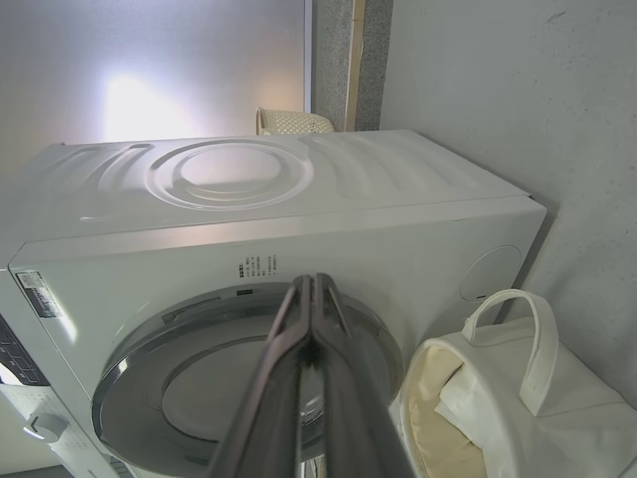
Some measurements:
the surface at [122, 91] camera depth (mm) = 1142
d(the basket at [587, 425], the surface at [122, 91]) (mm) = 1488
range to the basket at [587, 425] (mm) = 388
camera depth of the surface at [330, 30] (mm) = 1065
